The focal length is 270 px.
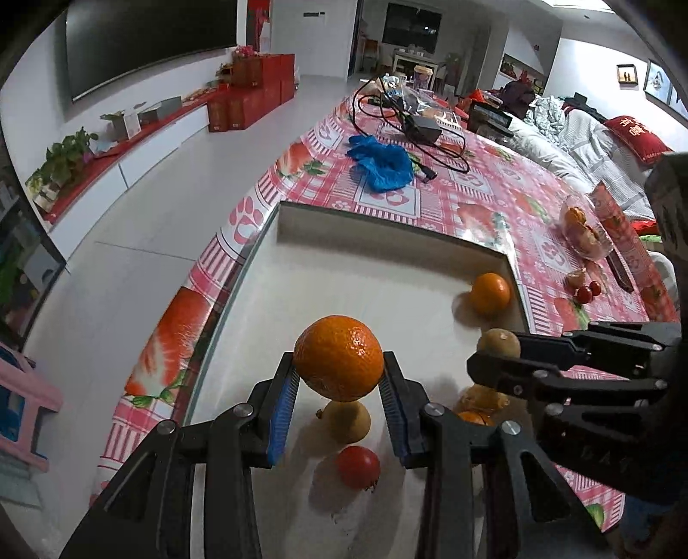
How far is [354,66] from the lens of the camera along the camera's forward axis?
11.123ft

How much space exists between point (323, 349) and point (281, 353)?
81mm

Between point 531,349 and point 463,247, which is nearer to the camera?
point 531,349

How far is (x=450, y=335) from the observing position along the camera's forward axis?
0.185 meters

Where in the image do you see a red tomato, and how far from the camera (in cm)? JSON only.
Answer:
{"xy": [358, 467], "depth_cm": 11.0}

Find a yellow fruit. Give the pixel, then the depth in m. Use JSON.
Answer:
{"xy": [347, 420], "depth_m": 0.123}

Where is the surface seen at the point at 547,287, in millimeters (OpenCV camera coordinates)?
(240, -7, 233)

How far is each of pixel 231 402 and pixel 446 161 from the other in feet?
1.464

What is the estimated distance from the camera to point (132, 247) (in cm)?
88.7

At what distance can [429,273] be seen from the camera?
8.55 inches

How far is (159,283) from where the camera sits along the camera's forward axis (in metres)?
0.818

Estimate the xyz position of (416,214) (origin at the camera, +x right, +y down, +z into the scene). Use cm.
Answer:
(8.7, -8.7, 27.3)

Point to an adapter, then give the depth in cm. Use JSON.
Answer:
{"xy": [424, 127], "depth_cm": 38.0}

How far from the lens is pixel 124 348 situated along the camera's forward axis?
659mm

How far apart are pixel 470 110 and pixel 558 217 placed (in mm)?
711

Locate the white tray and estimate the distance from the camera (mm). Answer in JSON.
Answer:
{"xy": [344, 241], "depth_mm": 219}

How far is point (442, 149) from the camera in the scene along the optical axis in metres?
0.396

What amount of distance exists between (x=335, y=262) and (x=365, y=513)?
0.181 meters

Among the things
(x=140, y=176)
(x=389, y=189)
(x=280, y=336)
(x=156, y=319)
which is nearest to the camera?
(x=280, y=336)

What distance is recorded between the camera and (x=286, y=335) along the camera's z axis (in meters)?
0.173

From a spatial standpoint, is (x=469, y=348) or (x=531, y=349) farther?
(x=469, y=348)
